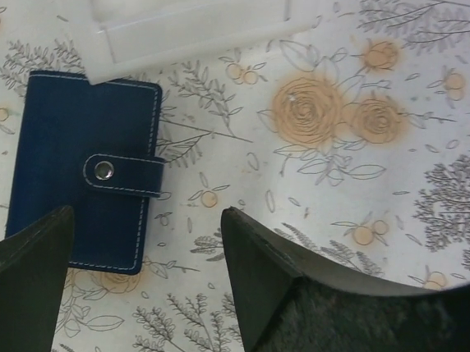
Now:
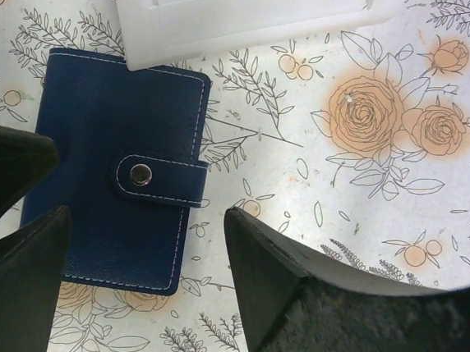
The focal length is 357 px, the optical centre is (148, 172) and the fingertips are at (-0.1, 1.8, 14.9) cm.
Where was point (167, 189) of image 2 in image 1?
[127, 181]
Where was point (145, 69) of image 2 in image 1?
[103, 83]
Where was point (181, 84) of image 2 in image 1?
[136, 93]
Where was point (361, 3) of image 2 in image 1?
[281, 15]
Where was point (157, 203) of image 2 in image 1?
[119, 195]
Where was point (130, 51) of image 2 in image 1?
[87, 68]
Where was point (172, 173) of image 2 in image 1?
[131, 168]
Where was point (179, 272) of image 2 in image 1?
[143, 255]
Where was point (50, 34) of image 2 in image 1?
[31, 60]
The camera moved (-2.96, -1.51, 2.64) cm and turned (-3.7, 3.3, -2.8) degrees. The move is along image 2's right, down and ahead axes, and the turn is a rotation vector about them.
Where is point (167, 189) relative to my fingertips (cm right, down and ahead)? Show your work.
Match in image 1: (127, 181)
Lens distortion: small
Corrected for the turn = (127, 181) rotated by (3.7, -3.3, 2.8) degrees = (106, 156)
Shift in x = 106 - 167 = -61 px
Pixels from centre = 106 - 148 = -42 px
Depth = (focal length × move right - pixels from centre × move ahead) / shift = (357 × (-2.96) - (-42) × 2.64) / (-61) = (-1056.72 - (-110.88)) / (-61) = -945.84 / (-61) = 15.5 cm
Right of the camera = (x - centre x) × depth / focal length = (167 - 148) × 15.5 / 357 = 0.8 cm
Down from the camera = (y - centre y) × depth / focal length = (189 - 172) × 15.5 / 357 = 0.7 cm
Offset = (right, down, depth) - fingertips = (0.8, 0.7, 15.5) - (-0.1, 1.8, 14.9) = (0.9, -1.1, 0.6) cm
Would closing now pinch that exact spot? maybe
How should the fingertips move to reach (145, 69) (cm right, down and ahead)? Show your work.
Match in image 1: (103, 83)
Lens distortion: small
Corrected for the turn = (103, 83) rotated by (3.7, -3.3, 2.8) degrees = (86, 54)
Shift in x = 86 - 145 = -59 px
Pixels from centre = 86 - 148 = -62 px
Depth = (focal length × move right - pixels from centre × move ahead) / shift = (357 × (-2.96) - (-62) × 2.64) / (-59) = (-1056.72 - (-163.68)) / (-59) = -893.04 / (-59) = 15.1 cm
Right of the camera = (x - centre x) × depth / focal length = (145 - 148) × 15.1 / 357 = -0.1 cm
Down from the camera = (y - centre y) × depth / focal length = (69 - 172) × 15.1 / 357 = -4.4 cm
Offset = (right, down, depth) - fingertips = (-0.1, -4.4, 15.1) - (-0.1, 1.8, 14.9) = (0.0, -6.2, 0.2) cm
Would closing now pinch that exact spot? no
